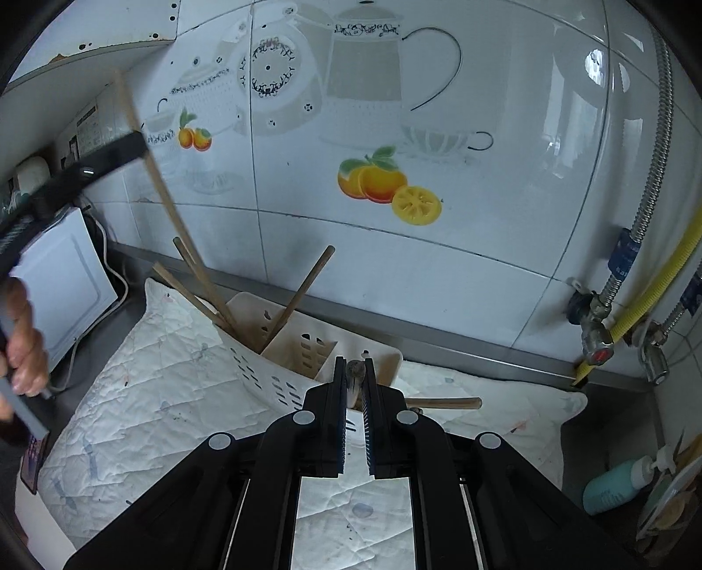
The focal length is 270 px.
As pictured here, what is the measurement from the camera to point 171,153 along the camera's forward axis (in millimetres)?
270

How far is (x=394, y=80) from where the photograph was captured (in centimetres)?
16.4

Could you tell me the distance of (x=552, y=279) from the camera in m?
0.22

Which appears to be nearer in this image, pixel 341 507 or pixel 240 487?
pixel 240 487

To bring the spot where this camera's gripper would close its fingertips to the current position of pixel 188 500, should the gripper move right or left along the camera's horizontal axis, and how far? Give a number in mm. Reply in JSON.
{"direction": "left", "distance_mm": 39}

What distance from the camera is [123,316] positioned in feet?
1.49

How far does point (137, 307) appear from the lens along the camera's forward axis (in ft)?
1.57

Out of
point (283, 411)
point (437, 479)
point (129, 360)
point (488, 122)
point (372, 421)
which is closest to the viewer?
point (437, 479)

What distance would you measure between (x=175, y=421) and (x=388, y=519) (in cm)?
31.2

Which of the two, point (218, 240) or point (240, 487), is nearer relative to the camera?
point (240, 487)

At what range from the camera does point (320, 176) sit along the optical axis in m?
0.24

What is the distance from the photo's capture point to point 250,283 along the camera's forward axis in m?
0.36

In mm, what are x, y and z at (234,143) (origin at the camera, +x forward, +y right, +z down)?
(242, -127, -171)

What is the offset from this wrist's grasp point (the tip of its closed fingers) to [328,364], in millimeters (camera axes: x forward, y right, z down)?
(143, -24, 32)

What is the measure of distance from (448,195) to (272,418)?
33.5 cm

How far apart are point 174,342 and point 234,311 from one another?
21.8cm

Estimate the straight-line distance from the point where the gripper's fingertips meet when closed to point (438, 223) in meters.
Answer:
0.17

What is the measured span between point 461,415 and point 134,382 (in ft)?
1.70

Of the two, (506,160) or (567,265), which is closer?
(506,160)

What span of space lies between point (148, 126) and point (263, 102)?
0.714ft

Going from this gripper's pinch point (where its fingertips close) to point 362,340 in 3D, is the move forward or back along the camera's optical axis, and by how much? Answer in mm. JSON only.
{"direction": "forward", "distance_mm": 136}

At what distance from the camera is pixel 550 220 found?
7.43 inches

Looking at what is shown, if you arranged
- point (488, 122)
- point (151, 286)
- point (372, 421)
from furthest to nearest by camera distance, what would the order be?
point (151, 286) > point (488, 122) > point (372, 421)

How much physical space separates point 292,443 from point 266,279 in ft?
1.05

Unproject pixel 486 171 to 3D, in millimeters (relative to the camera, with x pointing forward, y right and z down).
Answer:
(189, 115, -107)

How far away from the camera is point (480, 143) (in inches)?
6.92

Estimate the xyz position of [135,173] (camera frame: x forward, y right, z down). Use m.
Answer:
(0.311, -0.364, -0.212)
